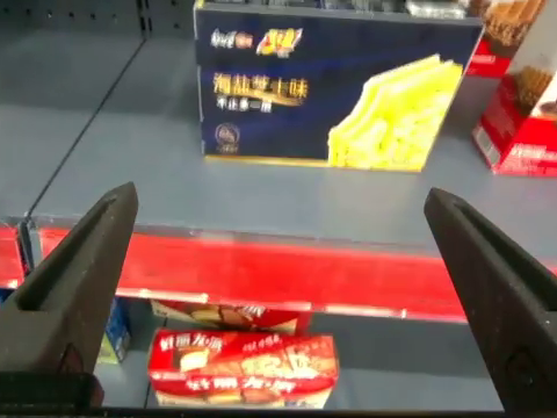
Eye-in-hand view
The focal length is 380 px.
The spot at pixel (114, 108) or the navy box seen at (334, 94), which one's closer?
navy box seen at (334, 94)

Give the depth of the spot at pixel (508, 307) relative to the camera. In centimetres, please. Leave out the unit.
8.6

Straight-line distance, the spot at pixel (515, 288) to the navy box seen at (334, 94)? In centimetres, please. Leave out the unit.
18.1

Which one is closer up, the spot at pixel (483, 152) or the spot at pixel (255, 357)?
spot at pixel (483, 152)

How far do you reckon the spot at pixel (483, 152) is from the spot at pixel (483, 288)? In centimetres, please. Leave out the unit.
24.6

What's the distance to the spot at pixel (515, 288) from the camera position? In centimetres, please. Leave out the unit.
8.5

